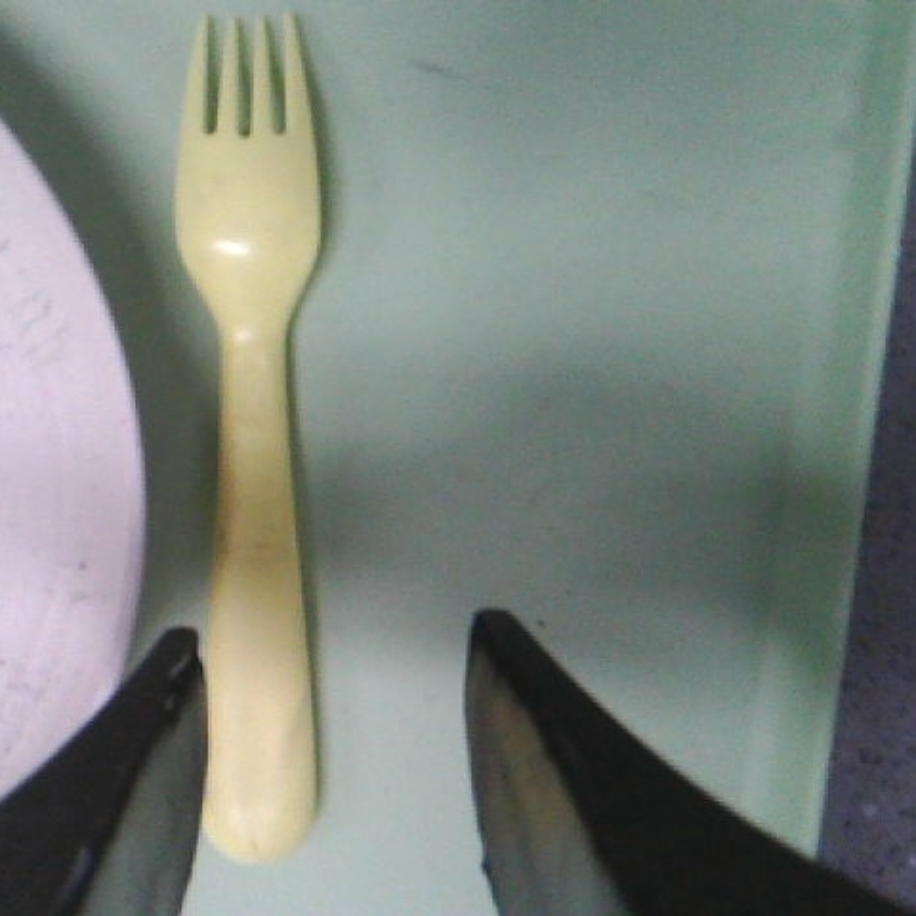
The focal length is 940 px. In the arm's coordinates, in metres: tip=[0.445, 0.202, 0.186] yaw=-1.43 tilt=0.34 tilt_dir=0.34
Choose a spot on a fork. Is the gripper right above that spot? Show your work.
Fork: pixel (254, 420)
Where the gripper would land: (376, 593)
Offset right in the image: about -0.021 m
Offset up in the image: about 0.034 m
Image right, in the arm's axes = (cos(yaw), sin(yaw)) = (cos(-1.43), sin(-1.43)) = (0.140, -0.990)
Image up, in the arm's axes = (-sin(yaw), cos(yaw)) = (0.990, 0.140)
Move = offset right * image right + offset up * image up = -0.021 * (0.140, -0.990) + 0.034 * (0.990, 0.140) = (0.031, 0.026) m
Goal = tip + move = (0.445, 0.202) + (0.031, 0.026) = (0.476, 0.228) m
Distance to move = sqrt(0.031^2 + 0.026^2) = 0.040 m
Lined up (within 0.02 m)? 0.040 >= 0.02, so no
